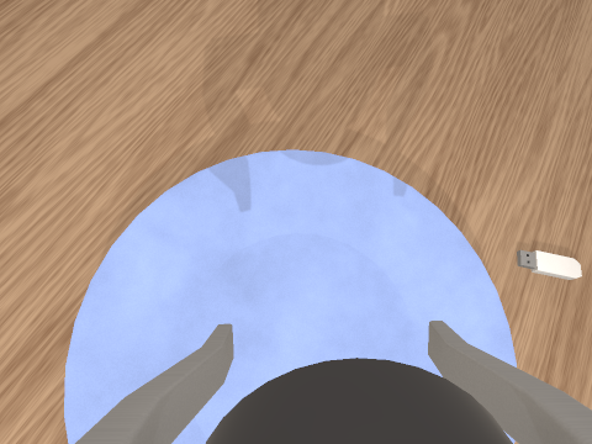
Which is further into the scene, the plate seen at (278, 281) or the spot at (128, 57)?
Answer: the spot at (128, 57)
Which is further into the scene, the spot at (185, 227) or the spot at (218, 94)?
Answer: the spot at (218, 94)
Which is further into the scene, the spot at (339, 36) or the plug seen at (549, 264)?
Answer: the spot at (339, 36)
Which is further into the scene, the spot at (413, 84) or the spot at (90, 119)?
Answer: the spot at (413, 84)
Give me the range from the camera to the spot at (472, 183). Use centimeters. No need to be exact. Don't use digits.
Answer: thirty centimetres
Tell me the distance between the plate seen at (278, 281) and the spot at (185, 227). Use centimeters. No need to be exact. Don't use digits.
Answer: seven centimetres
